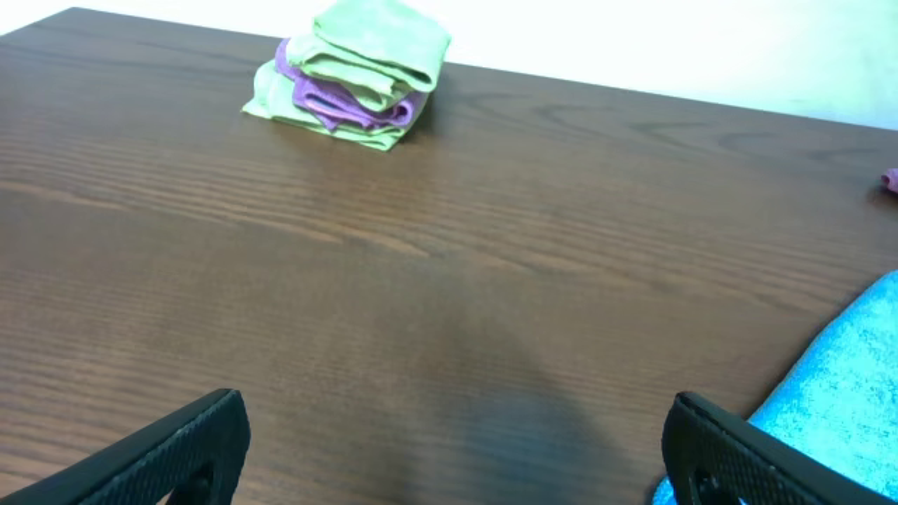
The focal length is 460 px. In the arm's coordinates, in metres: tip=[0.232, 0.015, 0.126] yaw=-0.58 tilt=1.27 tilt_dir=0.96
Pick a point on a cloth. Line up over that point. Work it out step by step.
Cloth: at (828, 413)
Spot straight below the gripper: below the picture
Gap right in the picture ≈ 0.222 m
Gap up in the picture ≈ 0.076 m
Picture right, in the arm's axes = (cos(yaw), sin(yaw)) = (cos(-0.58), sin(-0.58)) = (0.836, -0.548)
Picture up, in the arm's axes = (-sin(yaw), cos(yaw)) = (0.548, 0.836)
Move = gap right * picture right + gap up * picture up = 0.222 * (0.836, -0.548) + 0.076 * (0.548, 0.836) = (0.227, -0.058) m
Target = tip + move = (0.232, 0.015) + (0.227, -0.058) = (0.459, -0.043) m
Length of the move = sqrt(0.227^2 + (-0.058)^2) = 0.234 m
Lined up before moving (within 0.02 m)? 0.234 >= 0.02, so no
